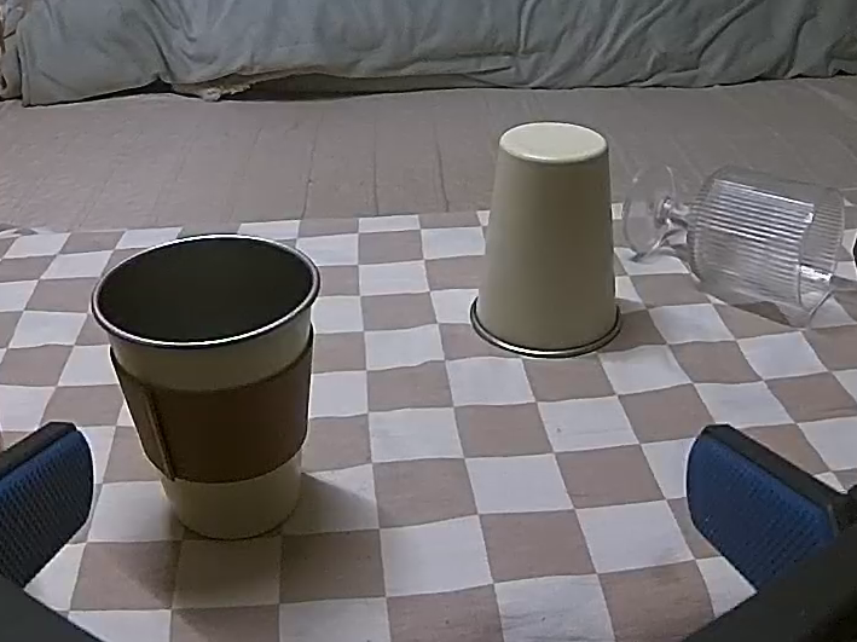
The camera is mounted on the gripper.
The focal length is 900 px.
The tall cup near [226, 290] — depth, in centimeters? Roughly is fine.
36
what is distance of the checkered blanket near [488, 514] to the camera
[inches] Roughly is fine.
14
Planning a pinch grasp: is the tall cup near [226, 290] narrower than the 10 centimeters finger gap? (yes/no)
Yes
